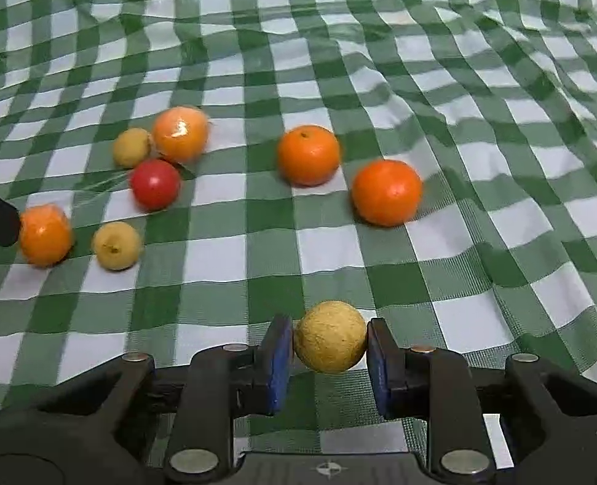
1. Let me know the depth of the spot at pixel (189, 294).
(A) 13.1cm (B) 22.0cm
B
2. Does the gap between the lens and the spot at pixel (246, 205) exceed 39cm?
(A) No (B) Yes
A
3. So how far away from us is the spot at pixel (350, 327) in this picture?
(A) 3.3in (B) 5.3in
B
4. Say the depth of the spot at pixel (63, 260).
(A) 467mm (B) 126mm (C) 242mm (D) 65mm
C
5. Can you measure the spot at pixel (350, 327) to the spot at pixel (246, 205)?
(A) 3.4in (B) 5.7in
B
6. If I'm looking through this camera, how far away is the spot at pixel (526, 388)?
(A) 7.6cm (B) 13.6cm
A
